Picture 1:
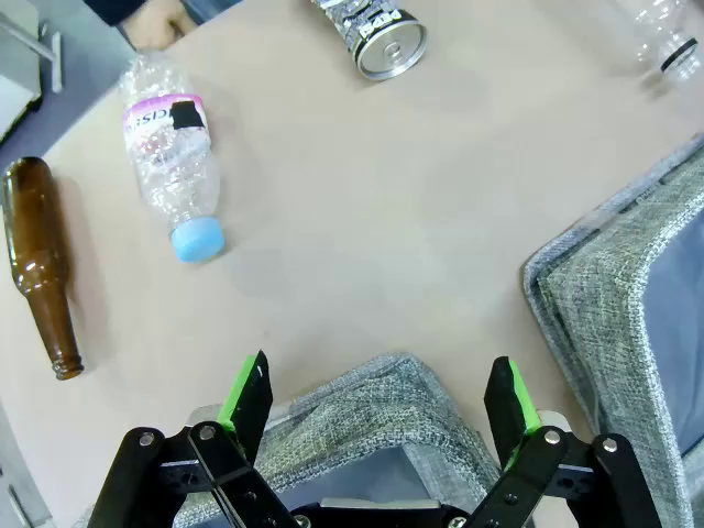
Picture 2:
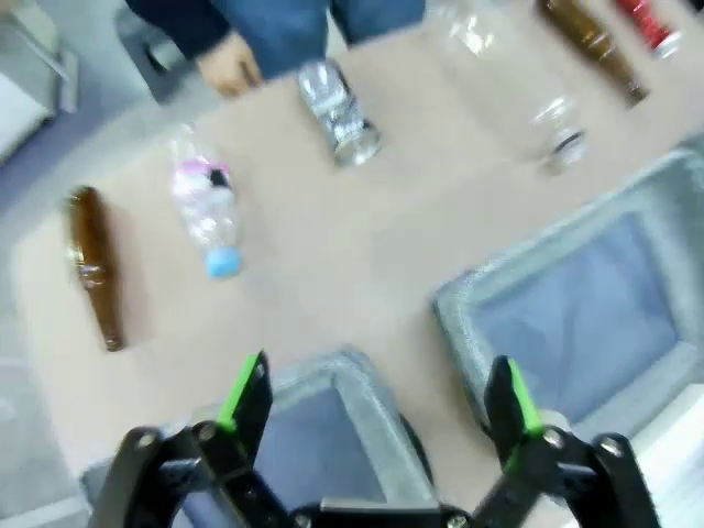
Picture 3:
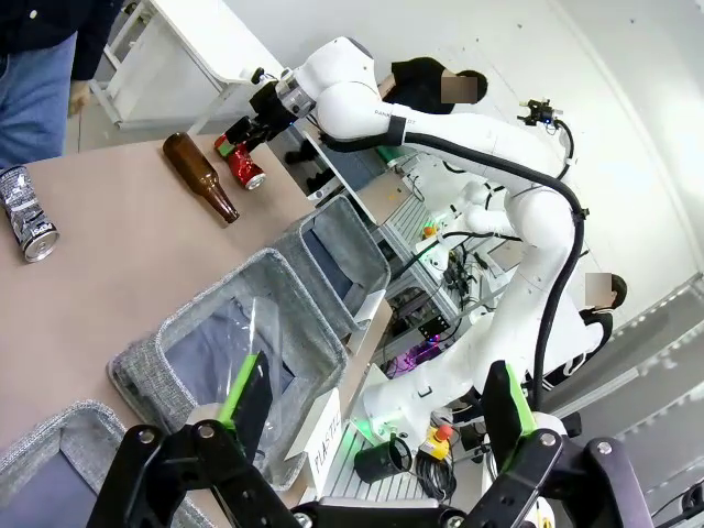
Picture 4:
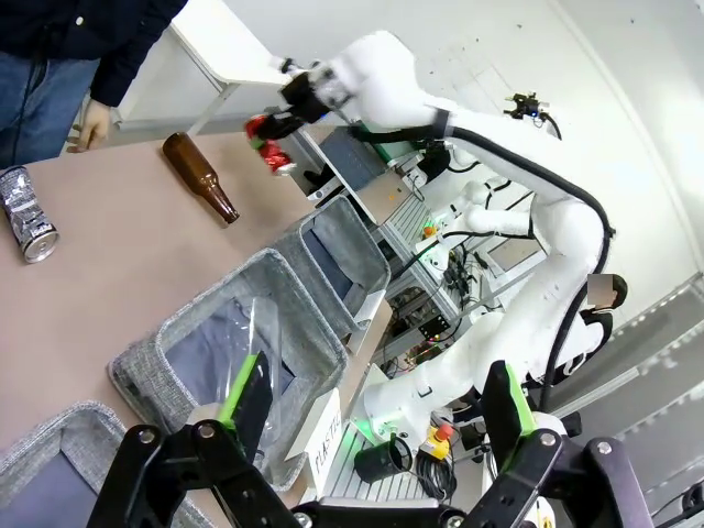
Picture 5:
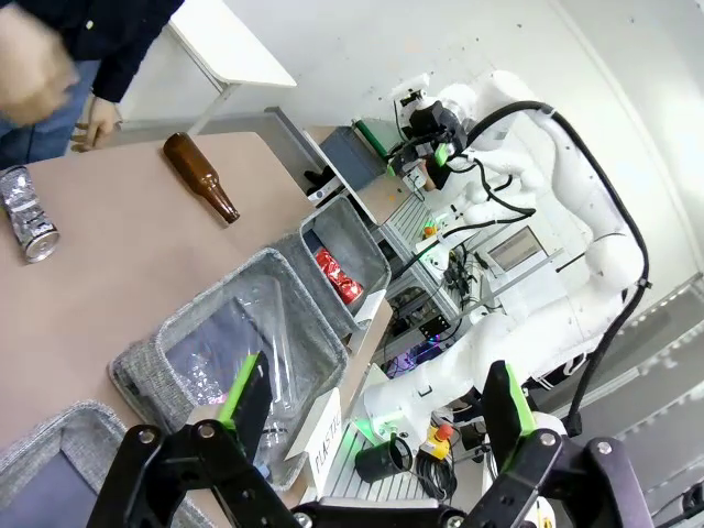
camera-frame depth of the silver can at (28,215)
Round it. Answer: 0.37m.
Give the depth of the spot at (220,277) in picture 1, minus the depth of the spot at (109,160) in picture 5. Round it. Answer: -0.35m.
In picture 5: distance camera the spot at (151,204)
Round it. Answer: 0.61m.
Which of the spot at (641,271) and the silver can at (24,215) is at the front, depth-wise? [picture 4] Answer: The silver can at (24,215).
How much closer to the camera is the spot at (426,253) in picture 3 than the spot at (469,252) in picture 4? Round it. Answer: 0.45m.
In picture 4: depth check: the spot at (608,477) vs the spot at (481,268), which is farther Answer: The spot at (481,268).
